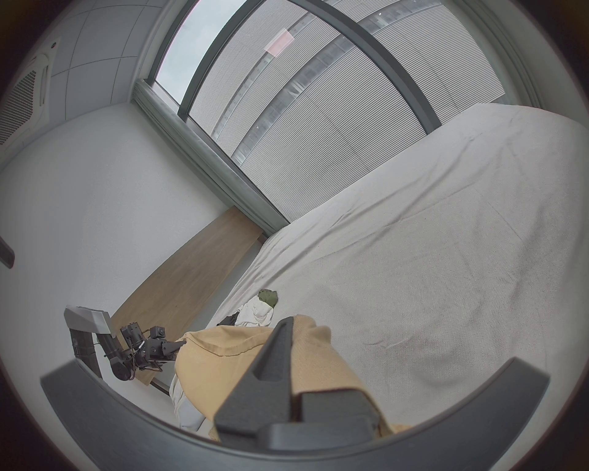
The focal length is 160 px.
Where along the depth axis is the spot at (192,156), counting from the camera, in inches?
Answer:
Around 48.0 inches
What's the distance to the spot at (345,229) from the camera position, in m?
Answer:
Around 0.582 meters
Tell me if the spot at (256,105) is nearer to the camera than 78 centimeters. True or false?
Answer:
False
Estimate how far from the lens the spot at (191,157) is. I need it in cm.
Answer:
Around 123.8 centimeters
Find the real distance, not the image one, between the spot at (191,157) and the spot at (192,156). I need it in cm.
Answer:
Around 2.6 centimeters
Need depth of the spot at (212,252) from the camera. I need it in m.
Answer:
Around 1.126 meters
